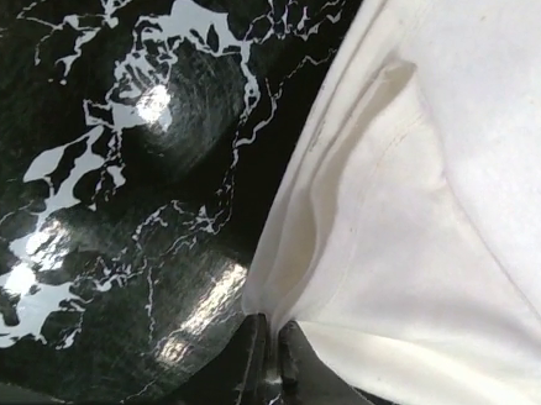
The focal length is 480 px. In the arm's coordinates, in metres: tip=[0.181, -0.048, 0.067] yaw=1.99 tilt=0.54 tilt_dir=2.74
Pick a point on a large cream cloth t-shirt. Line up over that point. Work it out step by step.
Large cream cloth t-shirt: at (466, 246)
Spot straight below the gripper: (245, 289)
Gap right in the image ≈ 0.133 m
Gap up in the image ≈ -0.021 m (measured parallel to the ground, though from here the point appears above the landing spot)
Image right, in the arm's axes = (cos(yaw), sin(yaw)) = (cos(1.99), sin(1.99)) = (-0.407, 0.913)
Image up, in the arm's axes = (-sin(yaw), cos(yaw)) = (-0.913, -0.407)
Move = gap right × image right + gap up × image up = 0.133 × (-0.407, 0.913) + (-0.021) × (-0.913, -0.407) = (-0.035, 0.130) m
Goal = tip + move = (0.181, -0.048) + (-0.035, 0.130) = (0.146, 0.082) m
Distance to move = √((-0.035)² + 0.130²) = 0.135 m
Already lined up (within 0.02 m)? 0.135 ≥ 0.02, so no
